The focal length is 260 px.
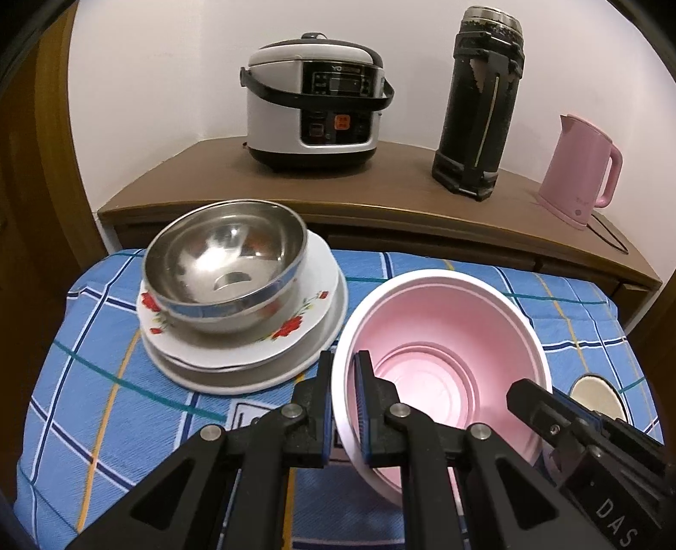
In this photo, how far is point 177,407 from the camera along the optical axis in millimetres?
150

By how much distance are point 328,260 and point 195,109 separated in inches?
24.81

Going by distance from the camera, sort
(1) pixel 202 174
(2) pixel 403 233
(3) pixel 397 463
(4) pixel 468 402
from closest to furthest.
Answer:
(3) pixel 397 463, (4) pixel 468 402, (2) pixel 403 233, (1) pixel 202 174

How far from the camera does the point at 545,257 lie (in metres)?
0.334

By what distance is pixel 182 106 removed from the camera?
45.5 centimetres

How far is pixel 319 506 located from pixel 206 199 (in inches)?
13.23

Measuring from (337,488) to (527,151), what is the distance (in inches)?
34.17

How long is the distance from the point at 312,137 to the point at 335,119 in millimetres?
38

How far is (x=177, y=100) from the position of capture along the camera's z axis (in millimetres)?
429

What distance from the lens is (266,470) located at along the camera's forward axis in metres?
0.049

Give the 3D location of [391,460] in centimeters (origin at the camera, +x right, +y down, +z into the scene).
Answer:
(1.6, 5.4, 6.2)

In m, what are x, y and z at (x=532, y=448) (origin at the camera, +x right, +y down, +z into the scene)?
(0.094, 0.082, 0.079)

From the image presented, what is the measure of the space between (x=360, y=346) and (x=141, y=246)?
0.405 metres

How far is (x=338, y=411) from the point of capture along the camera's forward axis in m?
0.087

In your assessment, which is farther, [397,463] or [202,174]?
[202,174]

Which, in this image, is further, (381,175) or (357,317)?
(381,175)

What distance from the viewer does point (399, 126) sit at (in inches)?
22.89

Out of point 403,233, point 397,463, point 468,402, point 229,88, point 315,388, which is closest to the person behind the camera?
point 397,463

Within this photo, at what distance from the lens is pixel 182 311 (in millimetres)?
136

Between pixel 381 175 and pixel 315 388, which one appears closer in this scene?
pixel 315 388

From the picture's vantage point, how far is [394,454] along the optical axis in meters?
0.062

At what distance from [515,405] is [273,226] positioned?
0.211 meters

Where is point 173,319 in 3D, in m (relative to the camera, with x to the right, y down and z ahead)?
(-0.127, 0.032, 0.173)
